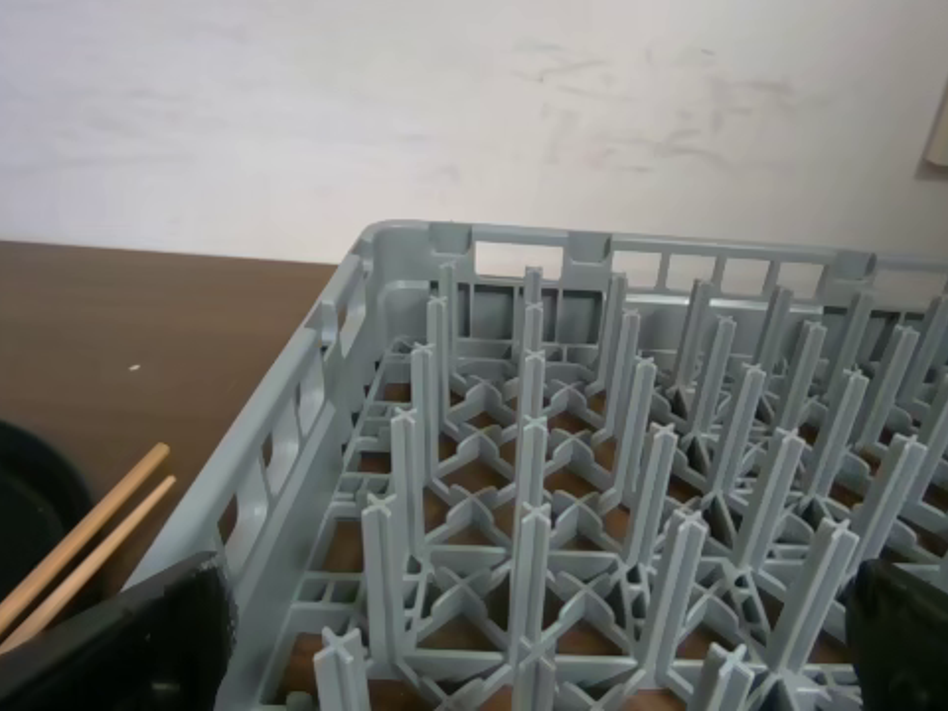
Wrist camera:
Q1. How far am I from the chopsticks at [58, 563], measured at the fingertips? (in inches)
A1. 10.6 inches.

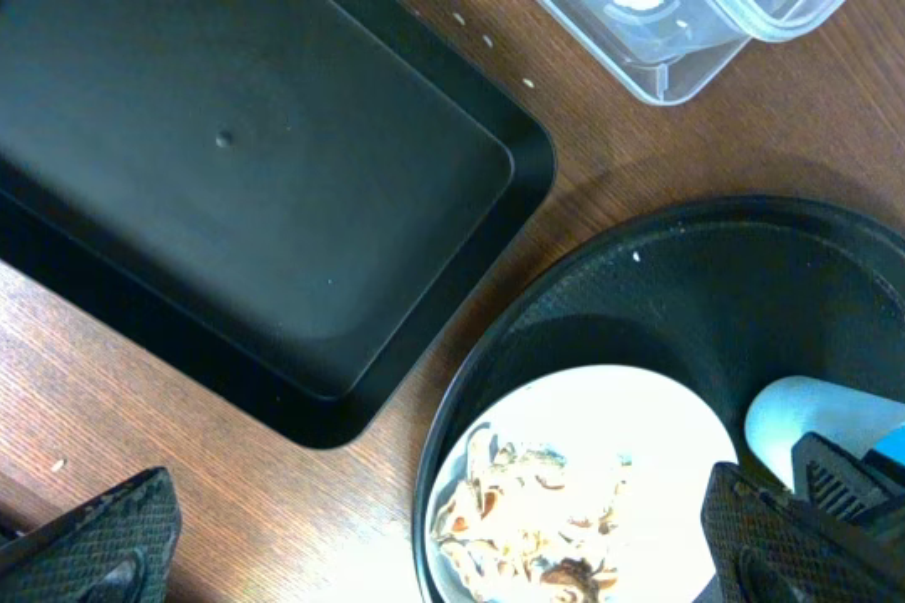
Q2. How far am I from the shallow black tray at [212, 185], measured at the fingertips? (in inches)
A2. 8.9 inches.

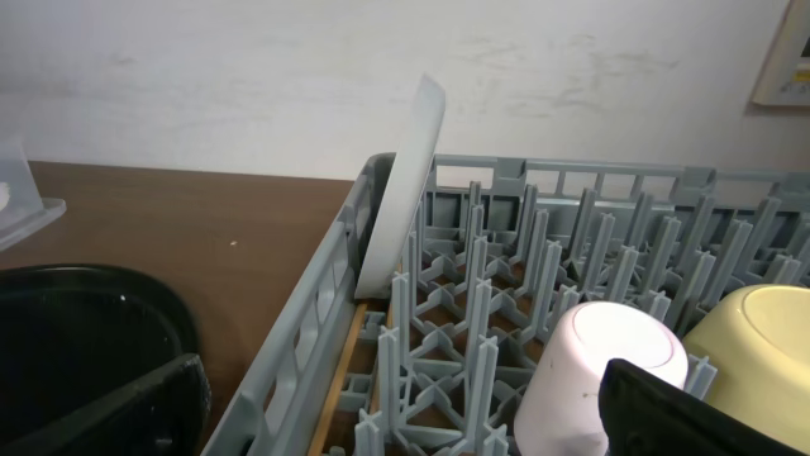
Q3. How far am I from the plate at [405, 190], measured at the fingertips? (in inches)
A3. 6.4 inches.

